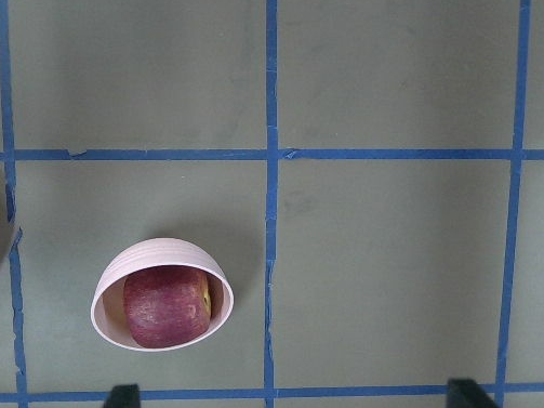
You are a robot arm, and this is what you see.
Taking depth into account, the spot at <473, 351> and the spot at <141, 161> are 15.0 inches apart.
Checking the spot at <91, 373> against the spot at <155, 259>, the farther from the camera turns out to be the spot at <91, 373>.
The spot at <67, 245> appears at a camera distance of 18.6 inches.
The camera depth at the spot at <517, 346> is 20.5 inches.
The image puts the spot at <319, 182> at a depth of 19.1 inches.
